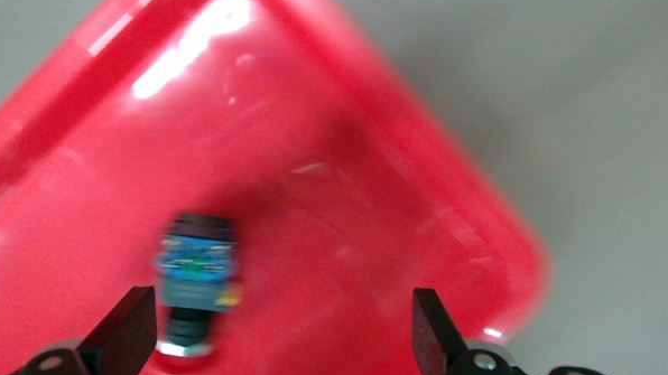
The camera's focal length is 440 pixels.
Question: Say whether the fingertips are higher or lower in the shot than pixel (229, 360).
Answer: higher

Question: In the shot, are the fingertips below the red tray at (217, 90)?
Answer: yes

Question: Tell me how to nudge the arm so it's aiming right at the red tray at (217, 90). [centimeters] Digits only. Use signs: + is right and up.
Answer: [-3.7, 7.9]

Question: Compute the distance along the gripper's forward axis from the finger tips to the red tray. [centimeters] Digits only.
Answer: 6.1

